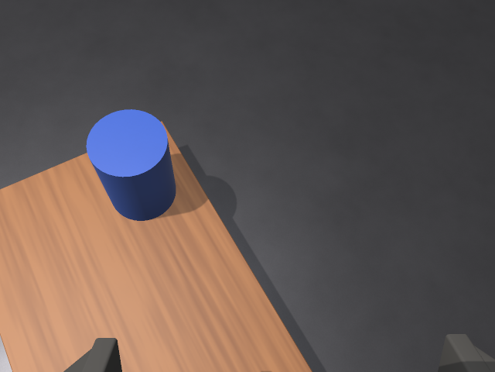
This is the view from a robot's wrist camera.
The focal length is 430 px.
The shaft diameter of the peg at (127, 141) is 1.7 in.
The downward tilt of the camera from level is 63°.
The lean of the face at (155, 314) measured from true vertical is 90°.
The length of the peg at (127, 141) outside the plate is 2.4 in.
